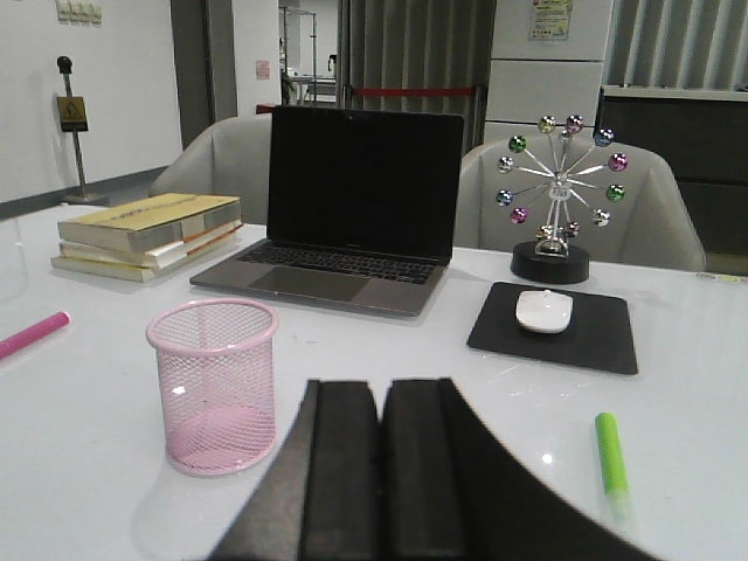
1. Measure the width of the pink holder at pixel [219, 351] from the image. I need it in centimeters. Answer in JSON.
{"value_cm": 7.6}
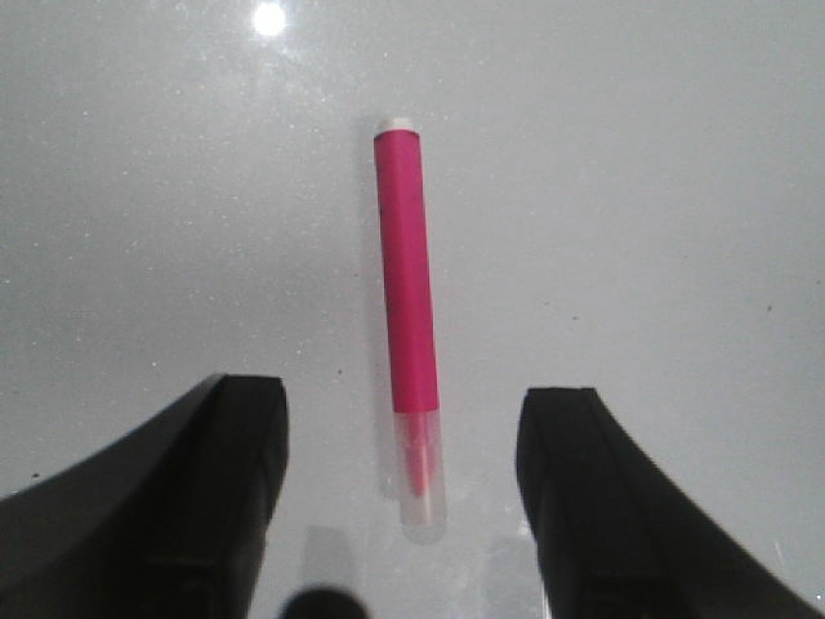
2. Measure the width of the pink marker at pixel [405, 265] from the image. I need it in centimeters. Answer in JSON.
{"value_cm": 1.4}
